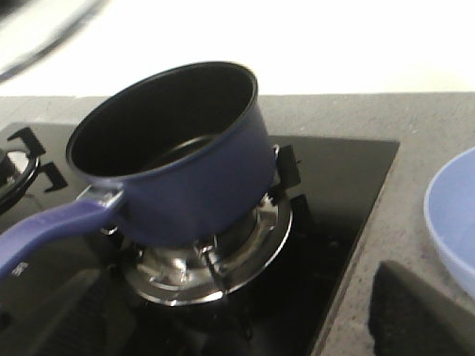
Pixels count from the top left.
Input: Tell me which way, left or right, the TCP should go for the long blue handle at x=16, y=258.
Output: left
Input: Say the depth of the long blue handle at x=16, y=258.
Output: ~26.4 centimetres
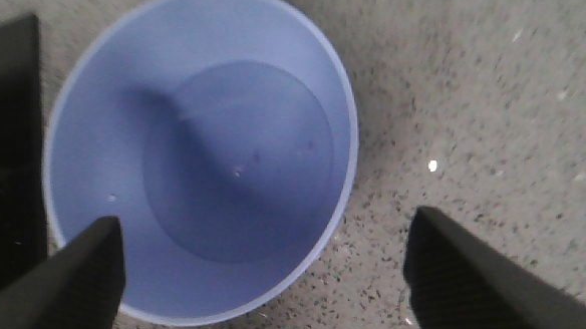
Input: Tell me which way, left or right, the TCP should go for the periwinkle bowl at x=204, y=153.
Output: left
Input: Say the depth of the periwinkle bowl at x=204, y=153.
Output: ~28.7 centimetres
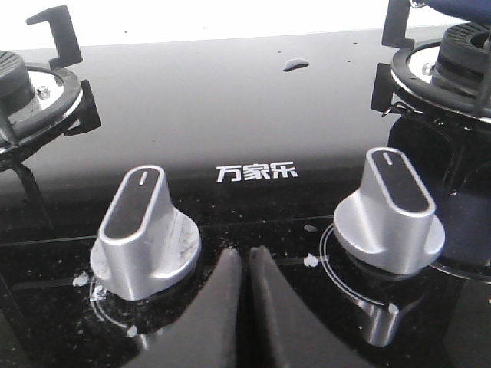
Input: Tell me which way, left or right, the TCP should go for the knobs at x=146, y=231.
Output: left
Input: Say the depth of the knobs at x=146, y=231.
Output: ~12.8 centimetres
